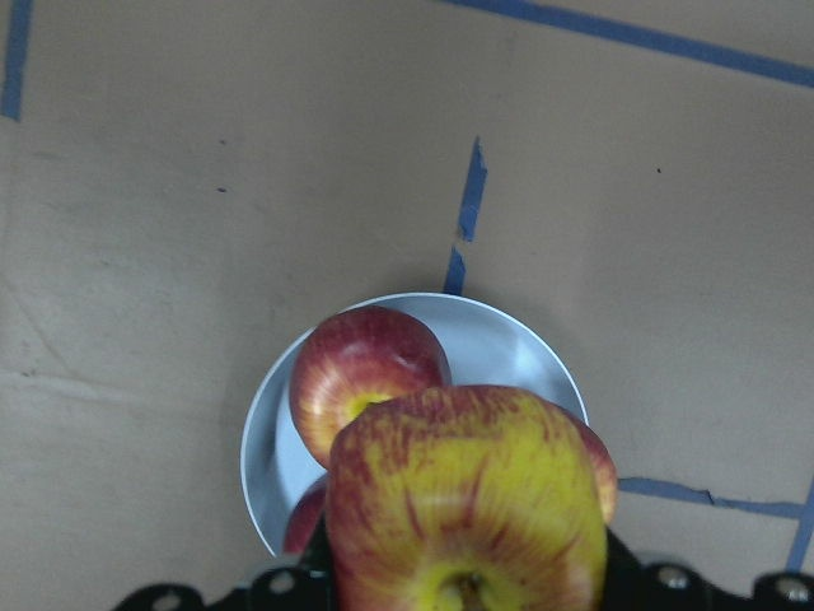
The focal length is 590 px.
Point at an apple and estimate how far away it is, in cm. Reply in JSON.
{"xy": [462, 502], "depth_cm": 11.8}
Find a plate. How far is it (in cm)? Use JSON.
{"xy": [490, 349], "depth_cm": 31.5}
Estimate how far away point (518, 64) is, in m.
0.30
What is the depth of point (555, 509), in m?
0.12
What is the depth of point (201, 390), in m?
0.32
